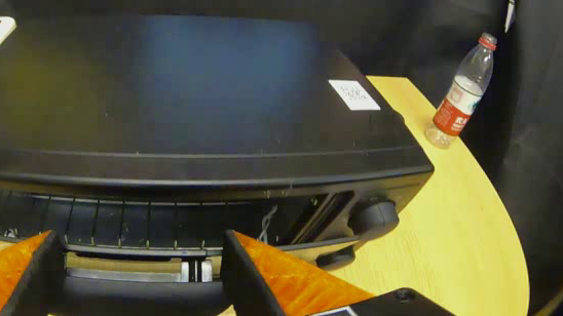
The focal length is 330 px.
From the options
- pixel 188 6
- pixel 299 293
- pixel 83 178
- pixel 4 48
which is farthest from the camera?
pixel 188 6

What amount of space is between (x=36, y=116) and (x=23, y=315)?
5.26 inches

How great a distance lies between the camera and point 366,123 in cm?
21.4

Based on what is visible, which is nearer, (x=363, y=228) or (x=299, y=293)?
(x=299, y=293)

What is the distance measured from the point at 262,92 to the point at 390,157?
0.317 feet

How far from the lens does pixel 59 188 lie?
127 mm

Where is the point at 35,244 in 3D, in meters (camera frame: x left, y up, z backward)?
(0.094, -0.047, -0.104)

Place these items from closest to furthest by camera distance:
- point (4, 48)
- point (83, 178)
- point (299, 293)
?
point (299, 293) → point (83, 178) → point (4, 48)

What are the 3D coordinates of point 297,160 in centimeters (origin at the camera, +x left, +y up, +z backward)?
(-0.8, -0.2, -17.4)

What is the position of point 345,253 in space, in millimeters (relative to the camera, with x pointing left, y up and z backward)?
(-57, -86, -249)

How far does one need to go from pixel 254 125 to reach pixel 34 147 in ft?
0.394

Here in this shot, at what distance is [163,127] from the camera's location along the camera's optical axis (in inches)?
6.58

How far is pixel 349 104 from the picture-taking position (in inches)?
8.95

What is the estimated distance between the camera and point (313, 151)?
182 millimetres

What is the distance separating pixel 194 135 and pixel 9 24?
32.7 centimetres

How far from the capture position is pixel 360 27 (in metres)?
0.662

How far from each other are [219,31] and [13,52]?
0.182 meters

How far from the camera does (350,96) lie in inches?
9.26

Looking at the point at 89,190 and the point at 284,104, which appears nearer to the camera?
the point at 89,190

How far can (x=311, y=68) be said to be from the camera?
25.5cm

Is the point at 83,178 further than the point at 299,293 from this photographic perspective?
Yes

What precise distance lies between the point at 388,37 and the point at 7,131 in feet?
2.522

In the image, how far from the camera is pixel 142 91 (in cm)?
18.6
